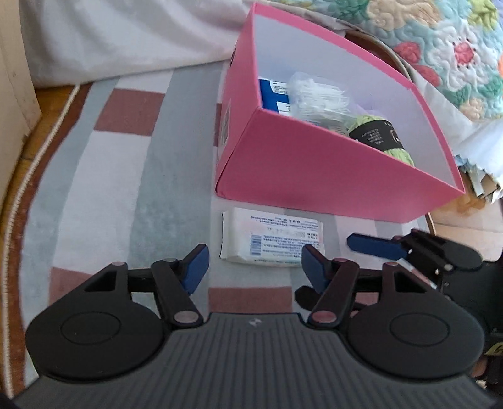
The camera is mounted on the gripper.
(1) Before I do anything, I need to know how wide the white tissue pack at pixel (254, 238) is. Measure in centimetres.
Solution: About 4.3 centimetres across.
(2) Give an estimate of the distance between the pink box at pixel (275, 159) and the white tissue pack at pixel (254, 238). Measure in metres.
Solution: The distance is about 0.062 metres.
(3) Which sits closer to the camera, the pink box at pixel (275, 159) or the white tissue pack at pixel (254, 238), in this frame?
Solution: The pink box is closest.
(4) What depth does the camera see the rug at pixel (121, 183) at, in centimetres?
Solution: The depth is 17.7 centimetres.
